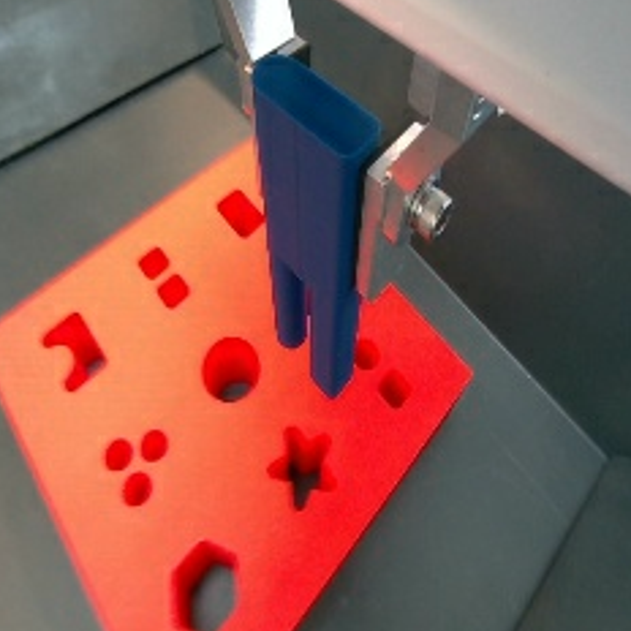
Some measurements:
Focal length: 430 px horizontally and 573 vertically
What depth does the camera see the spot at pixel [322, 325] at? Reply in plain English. 15.8cm from the camera.
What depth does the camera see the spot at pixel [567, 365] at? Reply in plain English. 32.0cm from the camera.
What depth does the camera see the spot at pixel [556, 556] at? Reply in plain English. 28.7cm from the camera.
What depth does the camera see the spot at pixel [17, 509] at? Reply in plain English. 27.3cm from the camera.
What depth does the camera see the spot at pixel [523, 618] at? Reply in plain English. 26.9cm from the camera.
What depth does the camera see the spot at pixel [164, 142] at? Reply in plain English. 42.3cm from the camera.
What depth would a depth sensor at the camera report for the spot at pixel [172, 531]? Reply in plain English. 22.9cm from the camera.
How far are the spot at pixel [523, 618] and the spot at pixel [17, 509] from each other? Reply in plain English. Best guess: 32.9cm.
